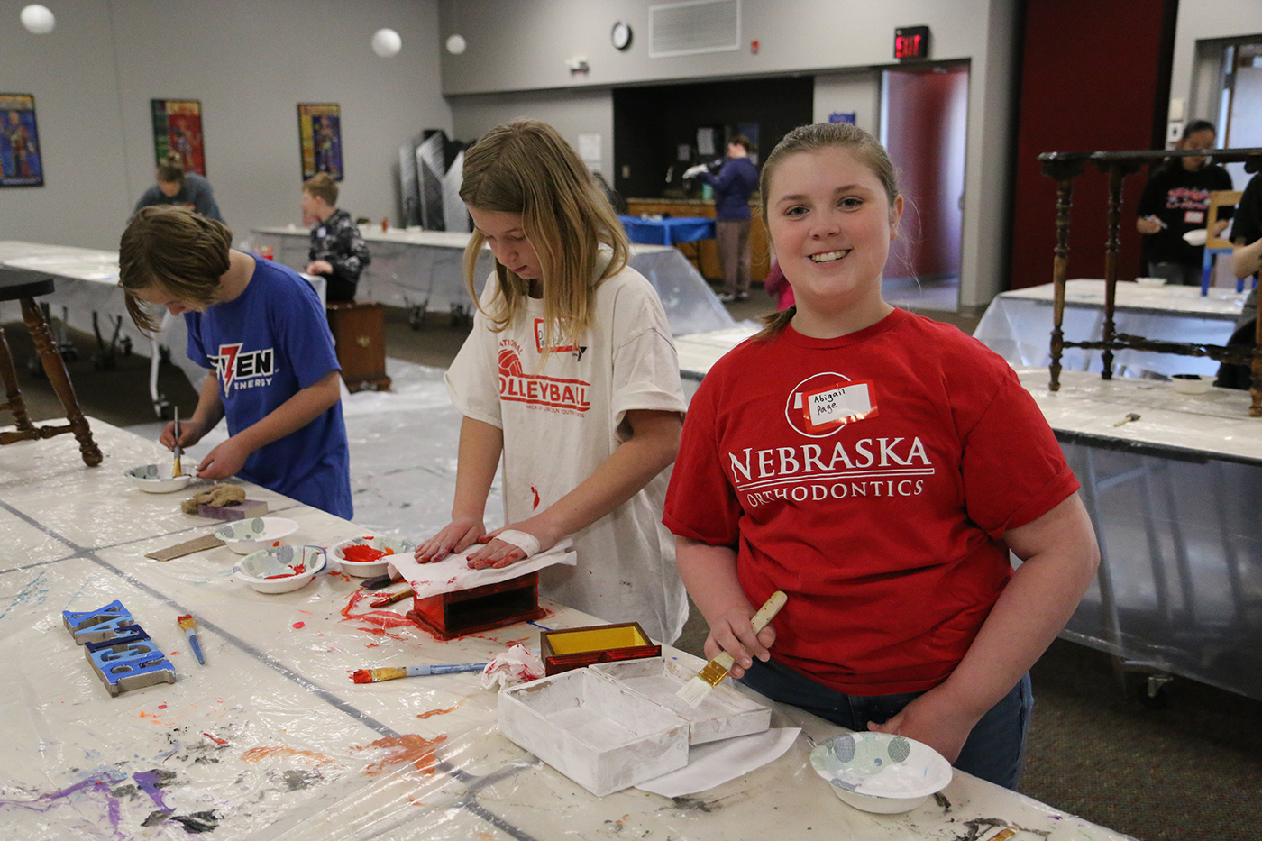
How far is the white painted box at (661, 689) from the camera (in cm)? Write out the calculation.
Endpoints: (590, 668), (768, 727)
Actual size ≈ 20.9 cm
Apparent size = √((768 - 590)² + (727 - 668)²) = 188 px
Focal length ≈ 1000 px
Distance from the camera = focal length · actual size / apparent size = 1000 · 20.9 / 188 = 111.2 cm
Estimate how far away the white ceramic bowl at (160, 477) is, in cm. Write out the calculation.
Endpoints: (126, 478), (195, 468)
Actual size ≈ 14.6 cm
Apparent size = √((195 - 126)² + (478 - 468)²) = 70 px
Distance from the camera = focal length · actual size / apparent size = 1000 · 14.6 / 70 = 208.6 cm
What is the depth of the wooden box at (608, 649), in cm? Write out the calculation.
Endpoints: (541, 657), (659, 645)
Actual size ≈ 14.9 cm
Apparent size = √((659 - 541)² + (657 - 645)²) = 119 px
Distance from the camera = focal length · actual size / apparent size = 1000 · 14.9 / 119 = 125.2 cm
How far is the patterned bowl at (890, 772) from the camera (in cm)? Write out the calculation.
Endpoints: (810, 760), (951, 779)
Actual size ≈ 14.1 cm
Apparent size = √((951 - 810)² + (779 - 760)²) = 142 px
Distance from the camera = focal length · actual size / apparent size = 1000 · 14.1 / 142 = 99.3 cm
